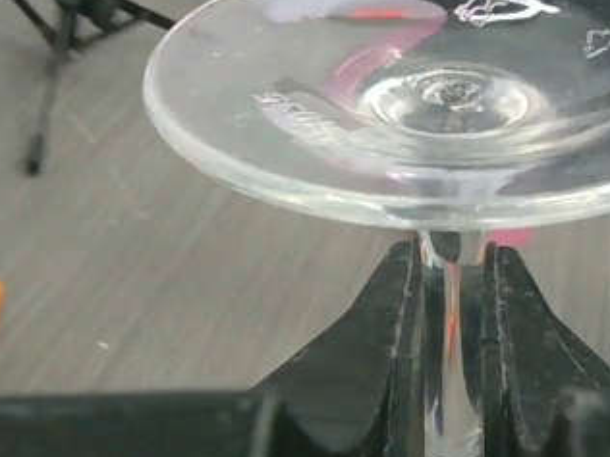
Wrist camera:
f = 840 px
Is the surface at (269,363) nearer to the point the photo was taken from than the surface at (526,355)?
No
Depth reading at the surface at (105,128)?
23.0 inches
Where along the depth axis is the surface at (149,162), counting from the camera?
22.5 inches
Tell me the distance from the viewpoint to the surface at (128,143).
22.8 inches
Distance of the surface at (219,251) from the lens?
21.2 inches
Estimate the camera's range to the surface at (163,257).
20.6 inches
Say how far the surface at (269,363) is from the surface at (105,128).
8.0 inches
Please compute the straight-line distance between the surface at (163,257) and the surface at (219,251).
1.3 inches
